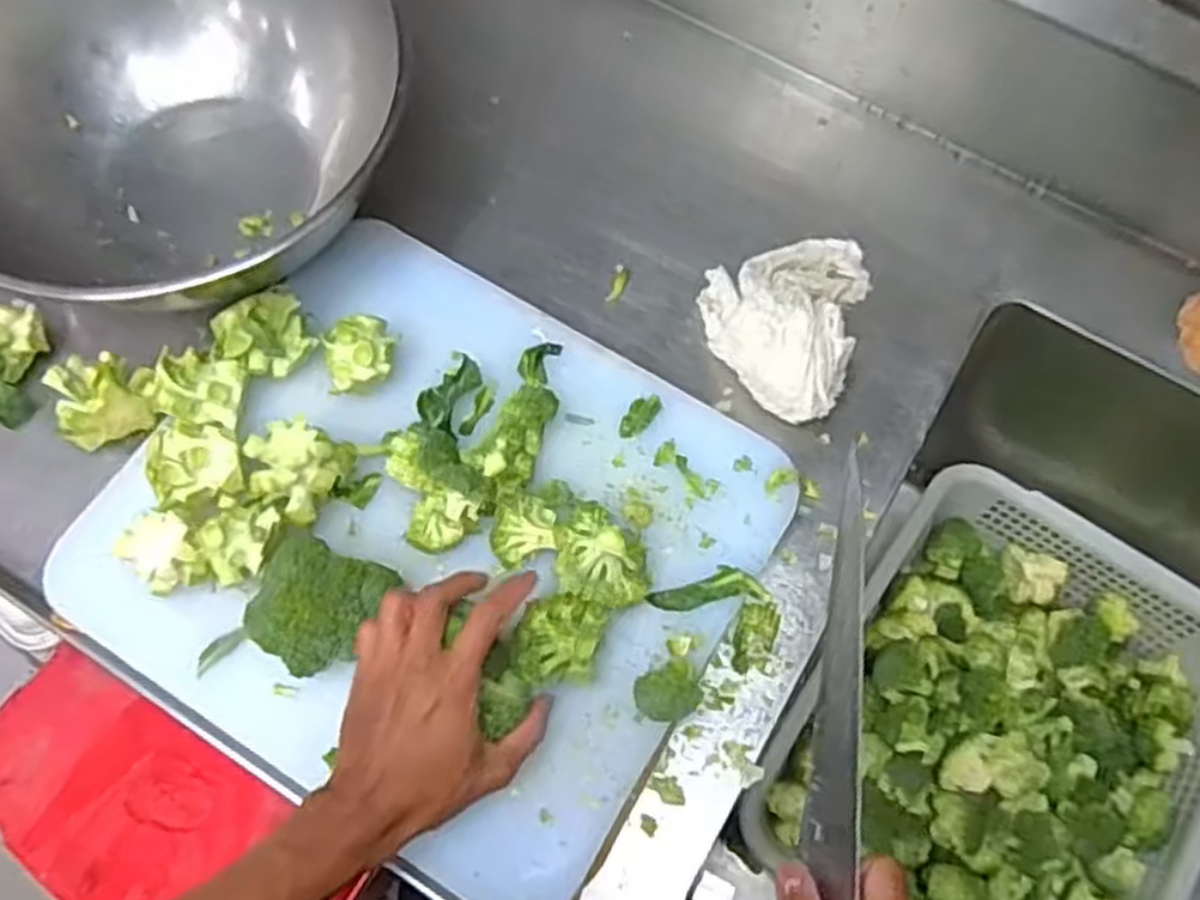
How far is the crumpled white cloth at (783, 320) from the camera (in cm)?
66.7
